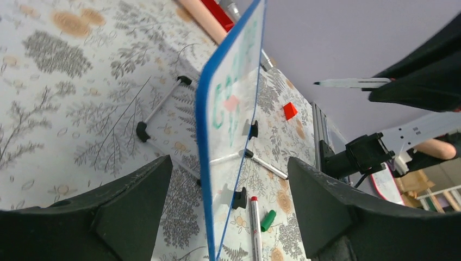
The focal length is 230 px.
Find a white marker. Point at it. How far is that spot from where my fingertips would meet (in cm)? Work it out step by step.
Where the fingertips would meet: at (228, 162), depth ≈ 14.9 cm
White marker: at (353, 82), depth ≈ 23.5 cm
Ahead = object depth − fingertip depth = 23.5 − 14.9 = 8.6 cm
Right of the fingertips ≈ 12.5 cm
Down from the fingertips ≈ -6.9 cm
Distance = √(ahead² + right² + down²) = √(8.6² + 12.5² + (-6.9)²) = 16.7 cm
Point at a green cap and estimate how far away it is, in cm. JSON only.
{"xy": [266, 222], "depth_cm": 34.3}
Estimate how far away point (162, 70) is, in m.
0.366
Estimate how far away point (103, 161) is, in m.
0.233
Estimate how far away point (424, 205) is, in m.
3.362
